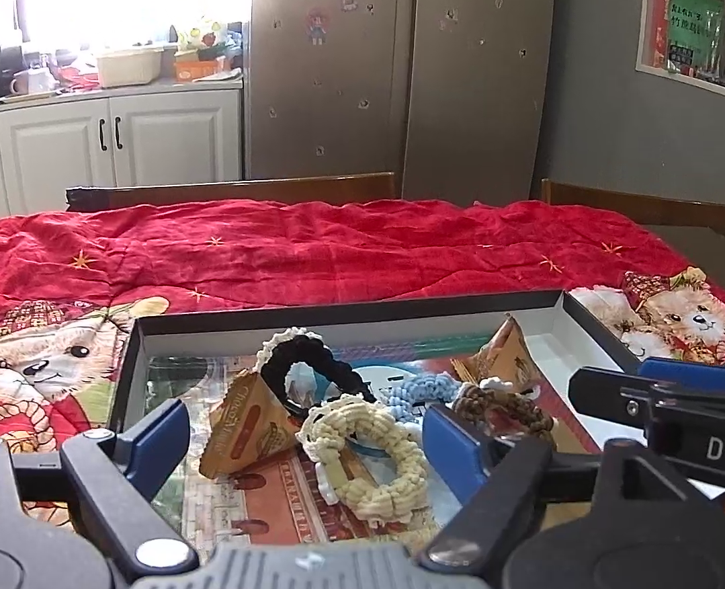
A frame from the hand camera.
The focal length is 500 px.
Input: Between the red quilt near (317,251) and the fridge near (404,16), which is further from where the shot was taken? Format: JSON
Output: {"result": "fridge"}
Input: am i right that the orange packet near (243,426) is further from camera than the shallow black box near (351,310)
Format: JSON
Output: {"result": false}
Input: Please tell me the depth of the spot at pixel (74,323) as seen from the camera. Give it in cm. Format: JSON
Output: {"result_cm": 33.9}
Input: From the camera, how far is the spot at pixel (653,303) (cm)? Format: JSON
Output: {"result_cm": 44.4}
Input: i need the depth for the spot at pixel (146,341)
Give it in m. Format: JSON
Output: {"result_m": 0.301}
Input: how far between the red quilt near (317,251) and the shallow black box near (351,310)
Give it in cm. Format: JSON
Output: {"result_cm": 14.5}
